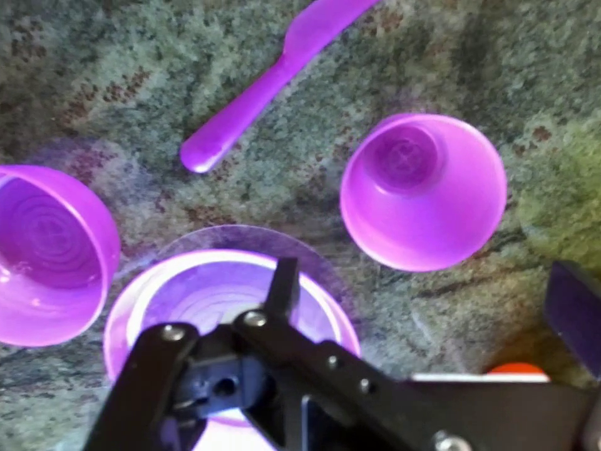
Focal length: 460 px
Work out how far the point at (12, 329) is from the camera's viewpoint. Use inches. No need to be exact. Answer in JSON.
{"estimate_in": 13}
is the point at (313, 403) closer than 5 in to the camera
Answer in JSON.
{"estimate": true}
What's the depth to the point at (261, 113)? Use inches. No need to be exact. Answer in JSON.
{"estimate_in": 11}
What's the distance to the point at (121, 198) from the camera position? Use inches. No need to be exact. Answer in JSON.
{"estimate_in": 13}
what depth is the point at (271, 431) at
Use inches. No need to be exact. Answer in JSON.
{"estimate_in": 4}
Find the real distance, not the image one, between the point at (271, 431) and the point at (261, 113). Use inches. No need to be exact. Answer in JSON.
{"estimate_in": 9}
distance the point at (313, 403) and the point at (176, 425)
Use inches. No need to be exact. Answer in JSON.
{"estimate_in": 1}
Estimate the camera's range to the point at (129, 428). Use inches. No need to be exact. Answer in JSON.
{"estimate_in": 3}
